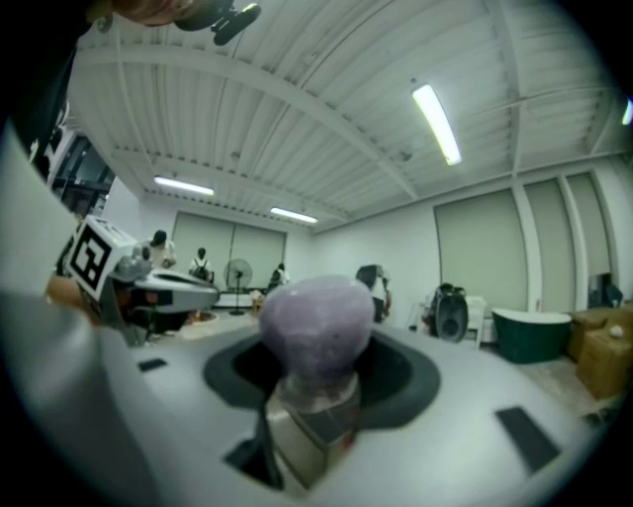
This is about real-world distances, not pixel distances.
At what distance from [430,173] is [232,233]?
5.319 m

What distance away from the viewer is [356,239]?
4.095 metres

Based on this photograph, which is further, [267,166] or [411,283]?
[411,283]

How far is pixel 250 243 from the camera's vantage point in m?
4.635

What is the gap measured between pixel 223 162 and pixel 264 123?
3.966 feet

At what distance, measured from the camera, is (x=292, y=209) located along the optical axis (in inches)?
163.98

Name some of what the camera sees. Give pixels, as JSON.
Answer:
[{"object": "soap", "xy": [316, 319]}]

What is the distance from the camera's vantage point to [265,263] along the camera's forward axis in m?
4.836

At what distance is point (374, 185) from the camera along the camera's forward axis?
9.001 feet

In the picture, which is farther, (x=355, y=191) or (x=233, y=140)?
(x=355, y=191)

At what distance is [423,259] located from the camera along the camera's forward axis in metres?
2.586

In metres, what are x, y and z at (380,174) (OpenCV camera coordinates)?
(1.061, -1.339, 2.391)

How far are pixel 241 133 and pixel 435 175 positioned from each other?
10.486 ft

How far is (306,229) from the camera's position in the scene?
5.642m

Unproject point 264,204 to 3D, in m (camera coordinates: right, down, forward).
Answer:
(-1.558, -1.246, 3.855)

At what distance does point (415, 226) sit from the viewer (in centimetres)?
281.0

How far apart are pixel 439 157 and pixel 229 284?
18.280 ft

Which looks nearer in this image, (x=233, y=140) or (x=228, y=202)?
(x=233, y=140)
